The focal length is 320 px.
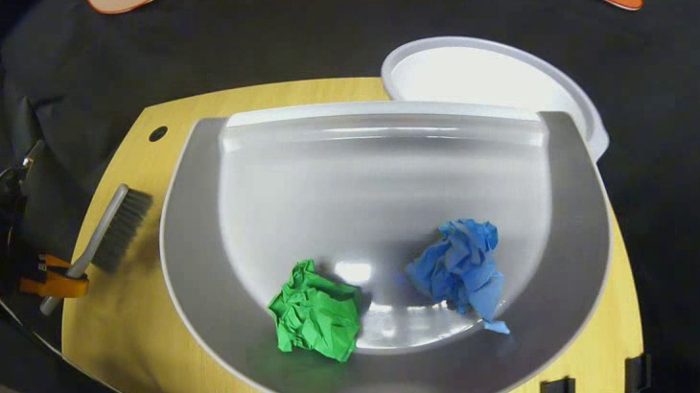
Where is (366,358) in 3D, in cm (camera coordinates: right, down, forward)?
(0.7, 8.5, 12.9)

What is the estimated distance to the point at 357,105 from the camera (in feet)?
0.561

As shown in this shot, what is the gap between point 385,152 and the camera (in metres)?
0.177

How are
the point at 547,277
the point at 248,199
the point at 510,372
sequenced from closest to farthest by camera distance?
the point at 510,372 < the point at 547,277 < the point at 248,199

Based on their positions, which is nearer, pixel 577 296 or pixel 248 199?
pixel 577 296

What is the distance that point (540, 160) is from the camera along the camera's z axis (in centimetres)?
16.4

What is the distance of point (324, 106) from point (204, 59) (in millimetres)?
508

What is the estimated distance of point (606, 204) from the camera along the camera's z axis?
114 mm

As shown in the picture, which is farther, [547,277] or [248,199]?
[248,199]

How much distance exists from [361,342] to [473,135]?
14.2cm

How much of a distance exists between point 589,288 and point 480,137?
11.0 centimetres

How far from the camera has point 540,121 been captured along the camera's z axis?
0.532ft

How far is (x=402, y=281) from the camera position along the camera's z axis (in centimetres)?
15.4

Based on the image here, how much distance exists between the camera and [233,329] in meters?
0.123

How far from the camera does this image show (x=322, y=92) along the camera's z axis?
56.8 cm

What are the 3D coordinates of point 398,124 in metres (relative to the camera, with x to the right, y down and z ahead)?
(0.026, -0.047, 0.171)

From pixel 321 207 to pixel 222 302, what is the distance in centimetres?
7.7

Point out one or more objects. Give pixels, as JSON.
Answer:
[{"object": "desktop", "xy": [145, 340]}]
